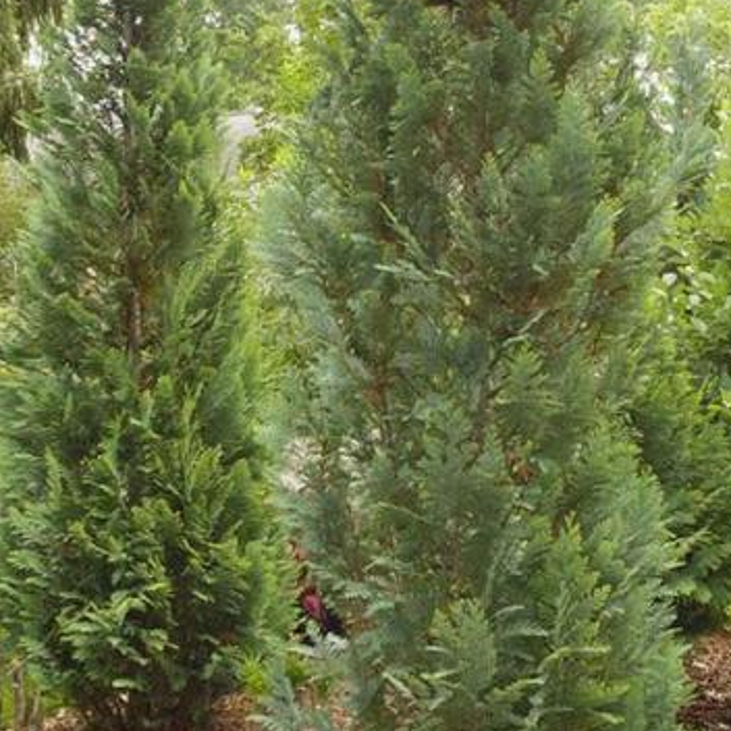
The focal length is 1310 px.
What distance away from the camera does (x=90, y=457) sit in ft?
18.8

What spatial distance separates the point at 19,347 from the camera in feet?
19.4

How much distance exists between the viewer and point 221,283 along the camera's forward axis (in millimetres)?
6115

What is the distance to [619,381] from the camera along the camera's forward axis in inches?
98.1

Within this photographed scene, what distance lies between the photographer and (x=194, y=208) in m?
5.94

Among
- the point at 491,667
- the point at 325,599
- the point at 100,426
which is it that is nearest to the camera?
the point at 491,667

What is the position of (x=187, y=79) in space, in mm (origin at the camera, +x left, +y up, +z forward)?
(779, 1265, 5888)

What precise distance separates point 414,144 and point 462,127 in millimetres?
94

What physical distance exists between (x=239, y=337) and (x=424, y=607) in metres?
3.92

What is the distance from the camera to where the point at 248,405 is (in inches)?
239

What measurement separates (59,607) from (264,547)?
90 centimetres

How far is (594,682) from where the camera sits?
229 centimetres

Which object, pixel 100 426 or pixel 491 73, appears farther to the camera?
pixel 100 426

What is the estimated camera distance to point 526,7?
2.48 meters

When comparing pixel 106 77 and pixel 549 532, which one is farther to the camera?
pixel 106 77

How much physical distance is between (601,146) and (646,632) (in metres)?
0.92

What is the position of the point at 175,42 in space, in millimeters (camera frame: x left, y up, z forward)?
(840, 1440, 5933)

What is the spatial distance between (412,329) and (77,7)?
3957mm

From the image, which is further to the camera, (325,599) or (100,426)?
(100,426)

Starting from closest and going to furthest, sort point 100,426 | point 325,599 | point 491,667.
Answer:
point 491,667 → point 325,599 → point 100,426

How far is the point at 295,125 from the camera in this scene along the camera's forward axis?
8.89ft

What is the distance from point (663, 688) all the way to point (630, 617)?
0.18 m

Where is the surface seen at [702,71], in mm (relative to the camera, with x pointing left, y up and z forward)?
(-1065, 927, 4069)
